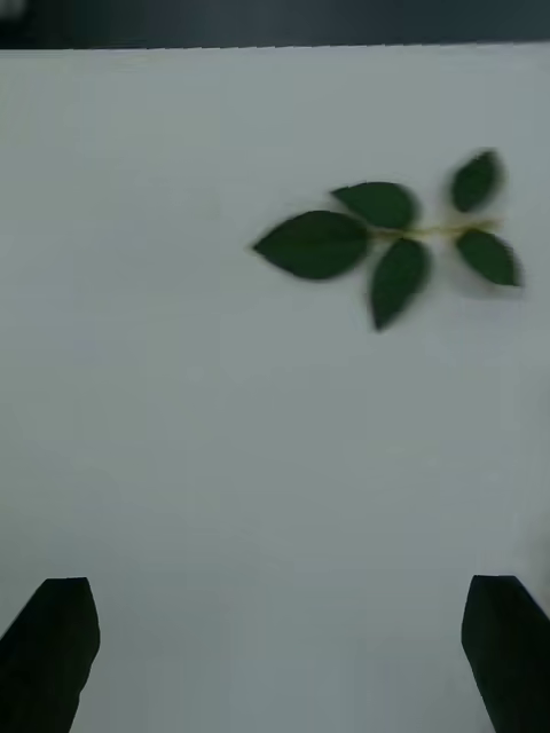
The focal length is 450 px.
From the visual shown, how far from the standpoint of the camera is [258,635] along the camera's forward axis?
0.275 metres

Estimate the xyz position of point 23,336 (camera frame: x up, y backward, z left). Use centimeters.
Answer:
(2.3, -32.1, 17.6)

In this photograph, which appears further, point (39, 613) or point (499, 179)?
point (499, 179)

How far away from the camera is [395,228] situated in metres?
0.276

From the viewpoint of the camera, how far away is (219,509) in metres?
0.286

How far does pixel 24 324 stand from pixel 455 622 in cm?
34.0

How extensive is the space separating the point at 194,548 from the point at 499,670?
0.229 meters

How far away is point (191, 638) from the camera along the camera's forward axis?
28.2cm

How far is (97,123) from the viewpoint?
32.6cm

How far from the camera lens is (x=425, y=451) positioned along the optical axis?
0.268m

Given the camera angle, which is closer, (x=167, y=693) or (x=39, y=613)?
(x=39, y=613)

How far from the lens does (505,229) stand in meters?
0.269

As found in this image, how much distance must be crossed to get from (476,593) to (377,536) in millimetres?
185

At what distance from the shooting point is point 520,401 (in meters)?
0.261

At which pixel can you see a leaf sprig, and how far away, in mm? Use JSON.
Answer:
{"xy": [399, 275], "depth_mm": 275}

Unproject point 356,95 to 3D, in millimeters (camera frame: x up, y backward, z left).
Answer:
(180, -295, -58)

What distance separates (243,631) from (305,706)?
2.18 inches
